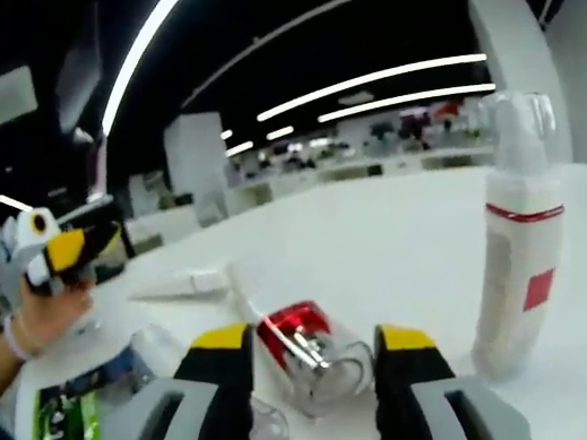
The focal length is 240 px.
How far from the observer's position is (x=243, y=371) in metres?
0.071

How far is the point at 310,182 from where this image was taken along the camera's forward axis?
2.772 m

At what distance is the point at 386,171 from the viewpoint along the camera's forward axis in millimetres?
2169

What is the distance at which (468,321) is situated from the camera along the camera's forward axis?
0.109m

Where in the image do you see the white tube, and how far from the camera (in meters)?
[189,281], 0.241 meters

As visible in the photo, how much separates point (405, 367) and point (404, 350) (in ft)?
0.034

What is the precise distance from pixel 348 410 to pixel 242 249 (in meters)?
0.331

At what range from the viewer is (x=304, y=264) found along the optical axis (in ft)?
0.898

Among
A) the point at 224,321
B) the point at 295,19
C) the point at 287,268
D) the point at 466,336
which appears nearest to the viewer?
the point at 466,336

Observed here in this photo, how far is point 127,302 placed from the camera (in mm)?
267

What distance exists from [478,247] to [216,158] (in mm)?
4536

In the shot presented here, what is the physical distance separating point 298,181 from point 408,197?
7.995 ft

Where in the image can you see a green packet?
(63, 421)

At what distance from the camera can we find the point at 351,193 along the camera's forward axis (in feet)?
2.212

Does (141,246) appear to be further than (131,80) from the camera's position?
No

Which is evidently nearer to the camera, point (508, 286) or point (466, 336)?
point (508, 286)

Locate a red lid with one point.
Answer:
(311, 317)

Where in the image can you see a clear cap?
(520, 137)

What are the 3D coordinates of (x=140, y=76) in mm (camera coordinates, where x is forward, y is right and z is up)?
(2487, -2249, 2042)

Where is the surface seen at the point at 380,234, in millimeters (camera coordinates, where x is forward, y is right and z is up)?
(305, 115, -19)

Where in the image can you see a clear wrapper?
(265, 416)

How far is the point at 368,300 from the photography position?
171 mm
